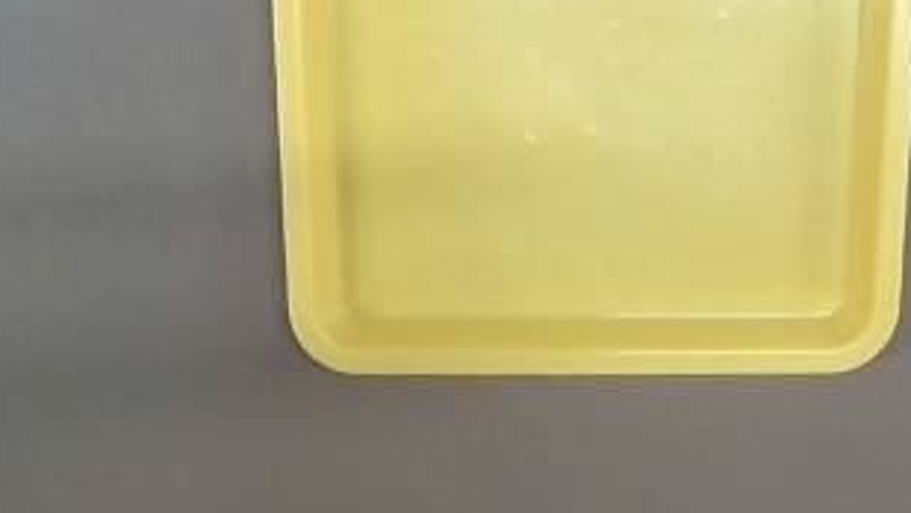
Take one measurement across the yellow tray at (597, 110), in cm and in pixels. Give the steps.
Physical span: about 33.4 cm
Edge pixels: (281, 125), (909, 125)
Span in the image = 909 - 281 = 628 px
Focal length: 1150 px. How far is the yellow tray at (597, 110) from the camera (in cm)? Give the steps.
Distance from the camera = focal length * physical span / span in the image = 1150 * 33.4 / 628 = 61.2 cm
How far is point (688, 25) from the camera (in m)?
0.617
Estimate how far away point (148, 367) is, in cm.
66.0
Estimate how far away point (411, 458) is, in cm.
67.0
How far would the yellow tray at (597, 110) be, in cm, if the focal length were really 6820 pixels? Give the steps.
Distance from the camera = focal length * physical span / span in the image = 6820 * 33.4 / 628 = 362.7 cm
